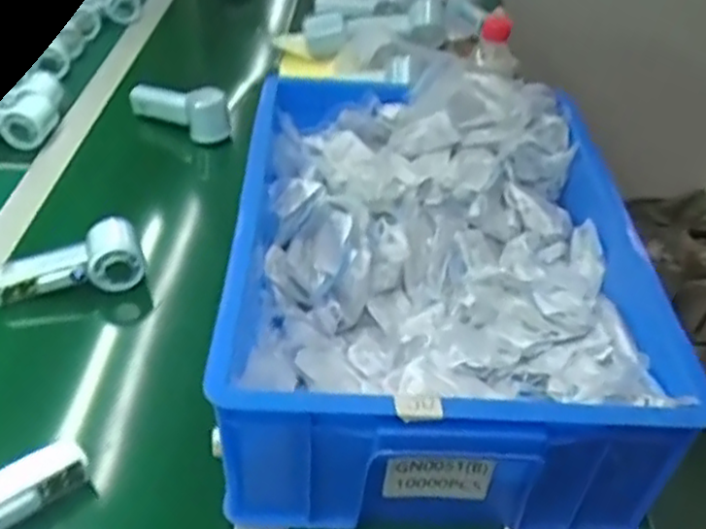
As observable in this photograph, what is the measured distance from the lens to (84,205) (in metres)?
1.126

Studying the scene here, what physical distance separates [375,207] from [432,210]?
0.059 m

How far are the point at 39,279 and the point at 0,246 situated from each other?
8.1 centimetres

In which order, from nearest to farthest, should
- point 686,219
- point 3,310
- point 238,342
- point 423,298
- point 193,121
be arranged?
point 238,342
point 423,298
point 3,310
point 193,121
point 686,219

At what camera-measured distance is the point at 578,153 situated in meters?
0.718

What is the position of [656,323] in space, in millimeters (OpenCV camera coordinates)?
(234, 46, 561)

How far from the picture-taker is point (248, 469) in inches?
20.88

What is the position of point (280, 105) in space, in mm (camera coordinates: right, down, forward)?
(-79, -173, 789)

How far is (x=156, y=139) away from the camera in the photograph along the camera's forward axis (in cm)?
105.0

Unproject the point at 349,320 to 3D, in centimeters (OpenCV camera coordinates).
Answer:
(-0.3, 5.0, 65.1)

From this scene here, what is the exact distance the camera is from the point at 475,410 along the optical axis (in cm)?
47.2

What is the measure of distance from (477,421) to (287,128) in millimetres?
437

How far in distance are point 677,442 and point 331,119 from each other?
1.582ft

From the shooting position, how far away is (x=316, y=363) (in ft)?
2.032

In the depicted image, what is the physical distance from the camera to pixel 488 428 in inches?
18.74

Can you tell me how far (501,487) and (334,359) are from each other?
17.4cm

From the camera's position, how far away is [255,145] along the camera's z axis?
0.708 meters

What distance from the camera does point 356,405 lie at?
0.468 metres

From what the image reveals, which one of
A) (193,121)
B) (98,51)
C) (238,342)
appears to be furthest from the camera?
(98,51)

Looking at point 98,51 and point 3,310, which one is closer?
point 3,310

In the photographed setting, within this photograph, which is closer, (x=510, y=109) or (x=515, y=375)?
(x=515, y=375)

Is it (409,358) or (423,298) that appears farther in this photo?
(423,298)

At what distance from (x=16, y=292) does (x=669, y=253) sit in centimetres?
144.9
